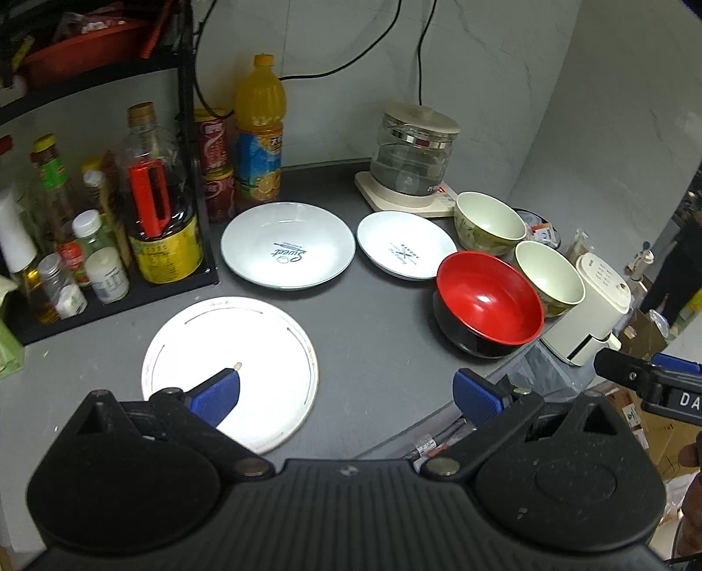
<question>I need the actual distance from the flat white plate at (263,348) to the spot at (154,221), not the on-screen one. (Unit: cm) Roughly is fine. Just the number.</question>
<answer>20</answer>
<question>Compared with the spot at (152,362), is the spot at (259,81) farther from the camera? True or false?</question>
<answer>true</answer>
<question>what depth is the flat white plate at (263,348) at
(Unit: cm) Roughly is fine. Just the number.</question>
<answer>37</answer>
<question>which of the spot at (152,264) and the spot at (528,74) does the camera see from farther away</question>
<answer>spot at (528,74)</answer>
